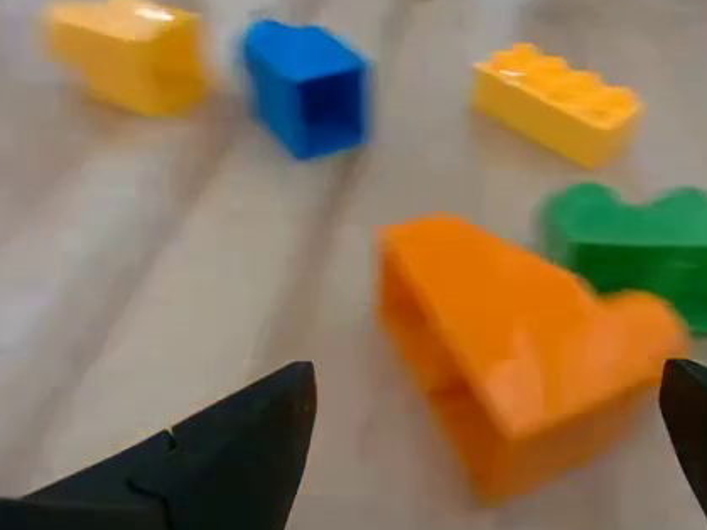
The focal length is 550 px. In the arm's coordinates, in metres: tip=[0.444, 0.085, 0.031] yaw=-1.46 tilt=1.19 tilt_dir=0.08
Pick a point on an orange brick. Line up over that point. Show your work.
Orange brick: at (518, 346)
Going straight down, the gripper lands at: (487, 380)
Offset right in the image ~ 0.006 m
Offset up in the image ~ 0.006 m
Image right, in the arm's axes = (cos(yaw), sin(yaw)) = (cos(-1.46), sin(-1.46)) = (0.111, -0.994)
Image up, in the arm's axes = (-sin(yaw), cos(yaw)) = (0.994, 0.111)
Move = offset right * image right + offset up * image up = 0.006 * (0.111, -0.994) + 0.006 * (0.994, 0.111) = (0.007, -0.005) m
Goal = tip + move = (0.444, 0.085) + (0.007, -0.005) = (0.451, 0.080) m
Distance to move = sqrt(0.007**2 + (-0.005)**2) = 0.009 m
Lined up to begin with (within 0.02 m)? 0.009 < 0.02, so yes
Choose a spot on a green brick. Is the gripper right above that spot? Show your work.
Green brick: at (669, 250)
Going straight down, the gripper lands at: (487, 380)
Offset right in the image ~ 0.049 m
Offset up in the image ~ 0.042 m
Image right, in the arm's axes = (cos(yaw), sin(yaw)) = (cos(-1.46), sin(-1.46)) = (0.111, -0.994)
Image up, in the arm's axes = (-sin(yaw), cos(yaw)) = (0.994, 0.111)
Move = offset right * image right + offset up * image up = 0.049 * (0.111, -0.994) + 0.042 * (0.994, 0.111) = (0.047, -0.044) m
Goal = tip + move = (0.444, 0.085) + (0.047, -0.044) = (0.491, 0.041) m
Distance to move = sqrt(0.047**2 + (-0.044)**2) = 0.064 m
Lined up (within 0.02 m)? 0.064 >= 0.02, so no
